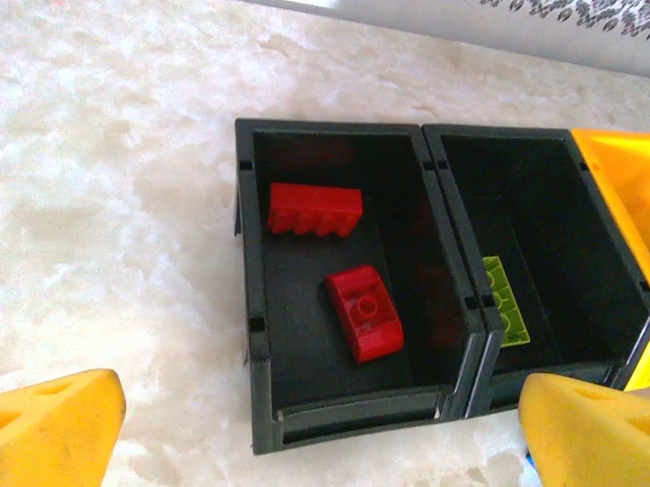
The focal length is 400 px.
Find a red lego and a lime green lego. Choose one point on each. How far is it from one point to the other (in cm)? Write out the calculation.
Red lego: pixel (367, 314), depth ≈ 25.6 cm
Lime green lego: pixel (518, 335), depth ≈ 27.5 cm
Offset across the image ≈ 10.9 cm
Depth offset = 27.5 − 25.6 = 1.9 cm
Distance = √(offset across the image² + depth offset²) = √(10.9² + 1.9²) = 11.1 cm
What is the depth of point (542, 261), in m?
0.308
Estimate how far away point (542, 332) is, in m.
0.300
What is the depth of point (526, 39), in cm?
46.1
